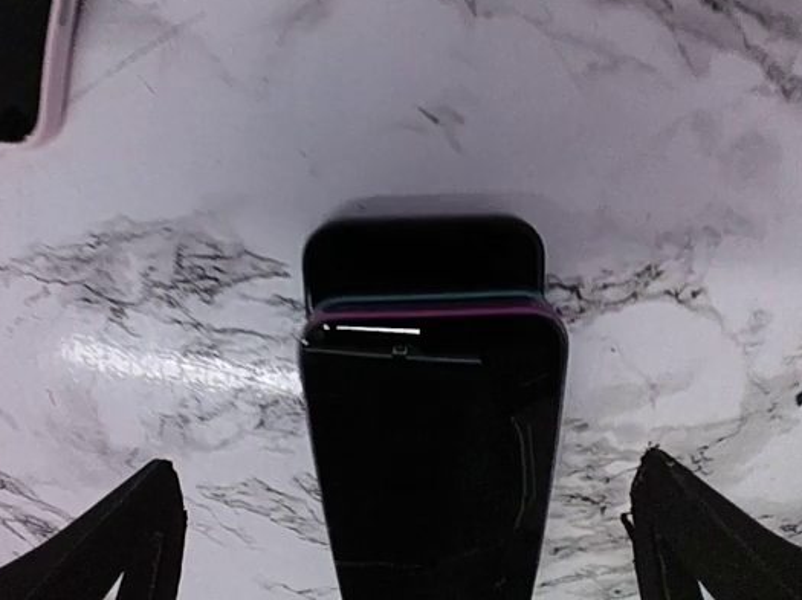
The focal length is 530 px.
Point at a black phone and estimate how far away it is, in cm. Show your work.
Position in the image: (457, 255)
Edge pixels: (303, 266), (543, 249)
Apparent span = sqrt((543 - 303)^2 + (266 - 249)^2) = 241 px
True span: about 7.0 cm
Depth = focal length * true span / apparent span = 530 * 7.0 / 241 = 15.4 cm
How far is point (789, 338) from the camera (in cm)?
16.6
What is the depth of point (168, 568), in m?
0.082
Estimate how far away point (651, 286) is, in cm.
16.3
